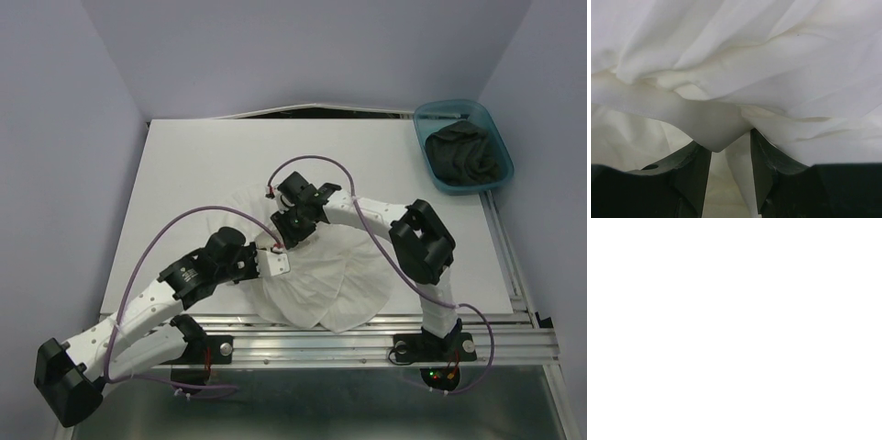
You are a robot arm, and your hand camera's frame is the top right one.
how far is the spot at (644,190) from the white skirt located at (714,123) in real life
Options: 54.6 centimetres | 10.0 centimetres | 31.0 centimetres | 17.6 centimetres
Answer: 10.0 centimetres
Based on this photo, what's the distance between the spot at (711,101) and the spot at (742,191)?
Options: 9.1 centimetres | 5.3 centimetres
Answer: 9.1 centimetres
Is the spot at (715,49) at a shallower depth than the white skirt located at (714,123)?
Options: No | Yes
Answer: Yes
What's the length of the vector from the spot at (751,128) to the spot at (627,80)?
Options: 10.5 centimetres | 5.5 centimetres
Answer: 10.5 centimetres
Report the depth value at the spot at (726,29).
Options: 11.4 centimetres | 5.7 centimetres
Answer: 11.4 centimetres
